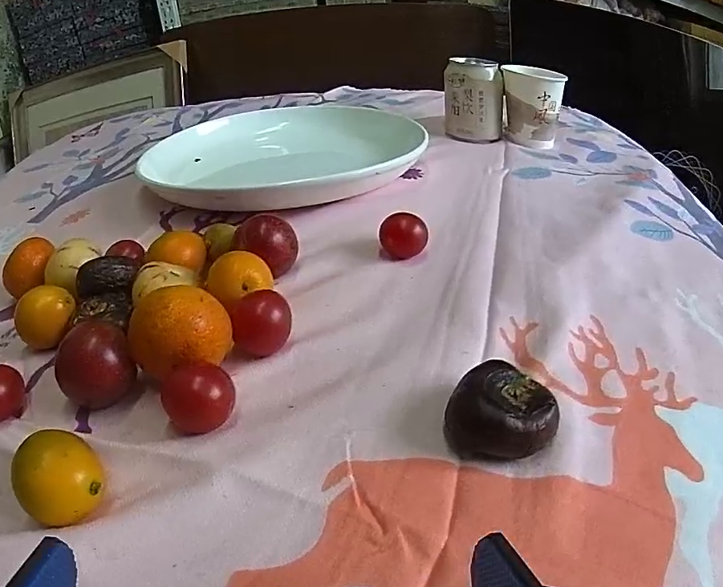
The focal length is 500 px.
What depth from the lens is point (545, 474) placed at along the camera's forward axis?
0.564 feet

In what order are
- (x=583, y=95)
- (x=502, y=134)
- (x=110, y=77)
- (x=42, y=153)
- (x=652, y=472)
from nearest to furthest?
(x=652, y=472), (x=502, y=134), (x=42, y=153), (x=583, y=95), (x=110, y=77)

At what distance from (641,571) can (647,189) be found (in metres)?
0.353

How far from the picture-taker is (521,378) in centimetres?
19.2

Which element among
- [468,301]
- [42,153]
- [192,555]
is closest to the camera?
[192,555]

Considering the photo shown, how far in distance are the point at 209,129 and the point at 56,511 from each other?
0.444 m

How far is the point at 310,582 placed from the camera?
0.446ft

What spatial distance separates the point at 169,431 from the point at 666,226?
374 millimetres

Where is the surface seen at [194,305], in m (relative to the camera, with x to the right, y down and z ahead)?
(-0.070, 0.004, 0.201)

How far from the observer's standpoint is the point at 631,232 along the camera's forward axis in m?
0.324

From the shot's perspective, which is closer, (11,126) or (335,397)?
(335,397)

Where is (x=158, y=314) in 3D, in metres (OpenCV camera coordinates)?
(-0.084, 0.007, 0.195)

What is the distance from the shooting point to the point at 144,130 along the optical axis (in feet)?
2.090

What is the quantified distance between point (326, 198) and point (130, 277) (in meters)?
0.148

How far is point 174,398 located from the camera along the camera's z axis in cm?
18.2

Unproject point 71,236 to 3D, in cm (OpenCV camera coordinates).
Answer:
(-23.9, -5.9, 36.5)

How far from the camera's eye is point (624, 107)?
104.6 centimetres

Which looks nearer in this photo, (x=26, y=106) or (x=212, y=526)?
(x=212, y=526)

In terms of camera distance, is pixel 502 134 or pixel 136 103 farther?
pixel 136 103

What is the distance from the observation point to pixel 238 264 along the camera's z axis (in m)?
0.245

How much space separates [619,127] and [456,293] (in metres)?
1.095

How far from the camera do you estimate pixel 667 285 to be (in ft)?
0.911

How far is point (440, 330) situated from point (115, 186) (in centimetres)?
37.4
